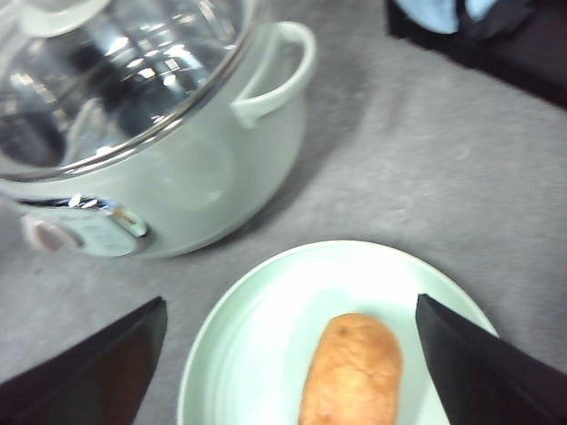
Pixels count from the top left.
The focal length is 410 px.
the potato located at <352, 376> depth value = 0.215 meters
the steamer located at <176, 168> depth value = 0.248 meters
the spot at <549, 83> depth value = 0.314 meters
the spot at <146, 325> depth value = 0.107 meters
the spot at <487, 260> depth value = 0.280 meters
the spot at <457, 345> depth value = 0.098 meters
